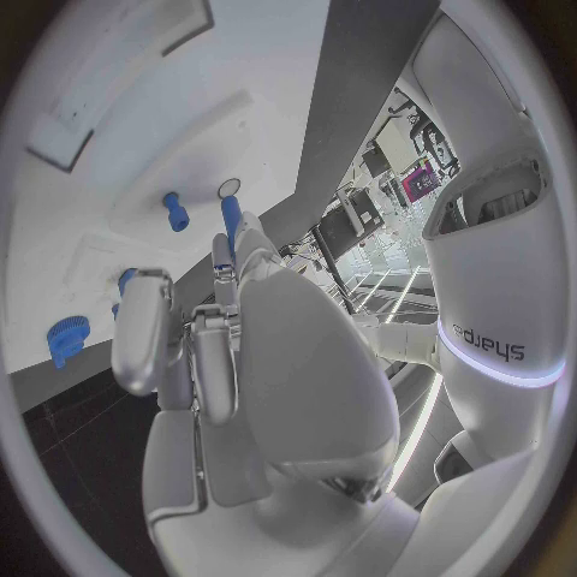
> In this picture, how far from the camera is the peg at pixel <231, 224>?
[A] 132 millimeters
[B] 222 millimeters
A
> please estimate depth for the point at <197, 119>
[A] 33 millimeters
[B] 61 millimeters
B
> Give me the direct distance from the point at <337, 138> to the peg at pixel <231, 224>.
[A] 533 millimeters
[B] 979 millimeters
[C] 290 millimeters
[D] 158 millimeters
D
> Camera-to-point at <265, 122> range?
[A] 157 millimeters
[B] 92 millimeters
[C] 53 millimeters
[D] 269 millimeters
B
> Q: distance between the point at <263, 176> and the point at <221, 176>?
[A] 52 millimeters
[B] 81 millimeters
A
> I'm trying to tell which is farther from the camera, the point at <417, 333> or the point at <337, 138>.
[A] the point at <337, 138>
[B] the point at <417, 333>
B
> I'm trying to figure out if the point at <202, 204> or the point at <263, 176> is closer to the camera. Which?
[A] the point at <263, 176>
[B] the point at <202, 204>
B
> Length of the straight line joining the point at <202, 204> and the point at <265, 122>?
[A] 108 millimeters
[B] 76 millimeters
B
